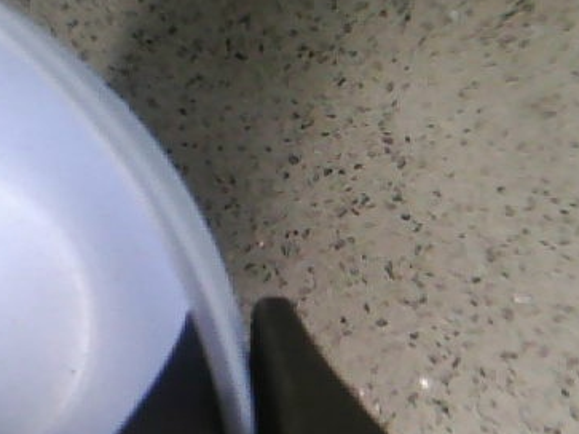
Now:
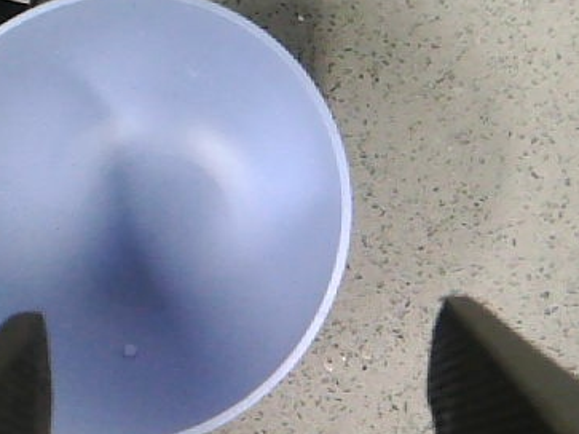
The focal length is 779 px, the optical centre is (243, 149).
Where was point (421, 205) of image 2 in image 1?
[477, 213]
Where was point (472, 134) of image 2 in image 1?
[559, 101]
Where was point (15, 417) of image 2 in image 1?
on the gripper
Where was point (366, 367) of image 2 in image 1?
out of view
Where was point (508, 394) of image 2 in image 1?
on the gripper
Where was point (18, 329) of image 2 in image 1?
on the gripper
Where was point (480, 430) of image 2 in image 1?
on the gripper
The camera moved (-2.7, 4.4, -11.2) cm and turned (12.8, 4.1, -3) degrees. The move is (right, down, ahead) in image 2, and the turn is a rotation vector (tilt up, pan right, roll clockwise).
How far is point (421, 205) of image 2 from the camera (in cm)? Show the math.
Same point in image 1: (477, 213)
Lens distortion: small
With the camera's turn undone = (477, 213) rotated by (-12.8, -4.1, 3) degrees = (418, 403)
Shift in y = 403 - 205 = 198 px
Pixels from centre = 403 - 149 = 254 px
Depth = (focal length · move down - pixels from centre · move ahead) / shift = (779 · 4.4 - 254 · (-11.2)) / 198 = (3427.6 - (-2844.8)) / 198 = 6272.4 / 198 = 31.7 cm
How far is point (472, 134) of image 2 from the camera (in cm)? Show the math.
Same point in image 1: (559, 101)
Lens distortion: small
With the camera's turn undone = (559, 101) rotated by (-12.8, -4.1, 3) degrees = (497, 290)
Shift in y = 290 - 134 = 156 px
Pixels from centre = 290 - 149 = 141 px
Depth = (focal length · move down - pixels from centre · move ahead) / shift = (779 · 4.4 - 141 · (-11.2)) / 156 = (3427.6 - (-1579.2)) / 156 = 5006.8 / 156 = 32.1 cm
